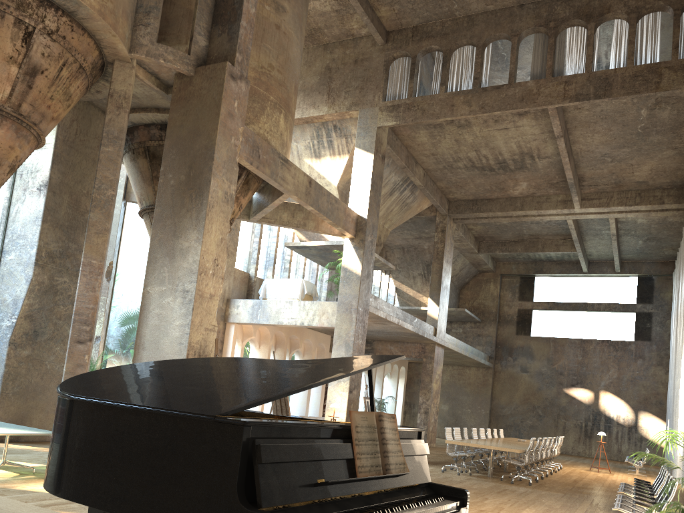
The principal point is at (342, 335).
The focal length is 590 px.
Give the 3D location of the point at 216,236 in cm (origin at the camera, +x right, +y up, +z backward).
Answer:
(-197, 157, -924)

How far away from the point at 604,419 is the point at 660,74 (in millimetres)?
18385

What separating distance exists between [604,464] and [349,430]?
945 inches

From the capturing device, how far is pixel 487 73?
49.4 ft

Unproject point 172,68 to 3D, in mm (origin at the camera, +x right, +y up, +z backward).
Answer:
(-2714, 4286, -9408)

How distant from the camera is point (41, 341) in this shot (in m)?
10.8

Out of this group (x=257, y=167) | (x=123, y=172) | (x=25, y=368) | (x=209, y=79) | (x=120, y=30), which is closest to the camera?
(x=120, y=30)

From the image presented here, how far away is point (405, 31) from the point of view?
1589cm

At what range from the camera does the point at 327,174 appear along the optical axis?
704 inches

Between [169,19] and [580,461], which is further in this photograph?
[580,461]

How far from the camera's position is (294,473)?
1.78 meters

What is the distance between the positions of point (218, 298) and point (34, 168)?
181 inches

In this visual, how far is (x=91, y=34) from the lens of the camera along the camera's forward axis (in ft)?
28.6

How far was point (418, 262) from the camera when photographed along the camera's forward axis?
27956 mm

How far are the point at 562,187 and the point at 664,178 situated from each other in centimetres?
305

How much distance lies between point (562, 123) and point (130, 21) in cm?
1087

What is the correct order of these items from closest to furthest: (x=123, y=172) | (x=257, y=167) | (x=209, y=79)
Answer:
(x=209, y=79)
(x=257, y=167)
(x=123, y=172)

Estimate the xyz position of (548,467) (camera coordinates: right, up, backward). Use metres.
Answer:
(5.96, -3.79, -16.91)

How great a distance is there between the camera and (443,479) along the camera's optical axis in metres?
12.1

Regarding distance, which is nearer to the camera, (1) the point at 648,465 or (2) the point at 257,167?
(2) the point at 257,167

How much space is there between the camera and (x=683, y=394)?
16844 mm

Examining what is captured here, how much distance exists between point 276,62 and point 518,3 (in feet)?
22.0
